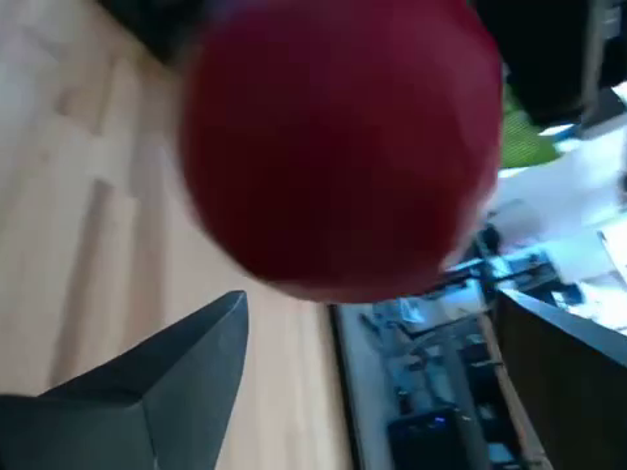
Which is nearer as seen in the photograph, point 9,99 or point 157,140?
point 9,99

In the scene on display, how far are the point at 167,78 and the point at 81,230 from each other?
0.882ft

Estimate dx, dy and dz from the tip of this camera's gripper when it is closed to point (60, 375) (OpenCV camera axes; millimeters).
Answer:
(-178, 71, 170)

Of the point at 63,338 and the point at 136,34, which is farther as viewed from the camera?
the point at 136,34

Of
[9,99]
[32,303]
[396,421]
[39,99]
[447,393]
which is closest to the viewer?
[32,303]

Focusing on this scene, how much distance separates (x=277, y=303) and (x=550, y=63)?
0.498 metres

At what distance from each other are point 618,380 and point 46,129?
0.391 m

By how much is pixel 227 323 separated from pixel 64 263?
273 millimetres

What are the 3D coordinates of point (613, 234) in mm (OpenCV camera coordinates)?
(3179, -8, 4287)

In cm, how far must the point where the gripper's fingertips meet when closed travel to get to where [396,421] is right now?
314.8

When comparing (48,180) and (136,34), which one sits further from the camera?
(136,34)

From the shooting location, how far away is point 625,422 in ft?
0.204

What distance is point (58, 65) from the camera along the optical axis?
0.378m

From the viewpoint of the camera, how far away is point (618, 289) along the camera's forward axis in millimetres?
4123

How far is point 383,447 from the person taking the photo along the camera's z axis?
9.158ft

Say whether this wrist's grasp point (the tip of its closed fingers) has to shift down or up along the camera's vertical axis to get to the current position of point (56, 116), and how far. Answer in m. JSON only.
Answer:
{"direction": "up", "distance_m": 0.115}

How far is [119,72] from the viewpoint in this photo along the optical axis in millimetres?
450

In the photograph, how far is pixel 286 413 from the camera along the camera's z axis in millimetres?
475

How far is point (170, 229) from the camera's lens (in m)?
0.425

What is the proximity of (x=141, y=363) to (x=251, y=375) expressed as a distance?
0.402 meters

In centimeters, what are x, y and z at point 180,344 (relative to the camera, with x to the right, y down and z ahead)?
(-2.3, 1.9, 7.5)

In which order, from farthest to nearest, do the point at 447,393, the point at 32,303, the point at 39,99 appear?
1. the point at 447,393
2. the point at 39,99
3. the point at 32,303

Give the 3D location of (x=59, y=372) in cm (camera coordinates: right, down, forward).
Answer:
(-16.2, 8.8, 27.8)

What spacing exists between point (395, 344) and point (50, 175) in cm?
369.2

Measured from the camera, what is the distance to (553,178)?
15.934 ft

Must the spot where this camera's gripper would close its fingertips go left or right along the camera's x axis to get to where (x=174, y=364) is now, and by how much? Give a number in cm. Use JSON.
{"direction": "left", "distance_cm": 3.9}

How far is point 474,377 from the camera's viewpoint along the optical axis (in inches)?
122.62
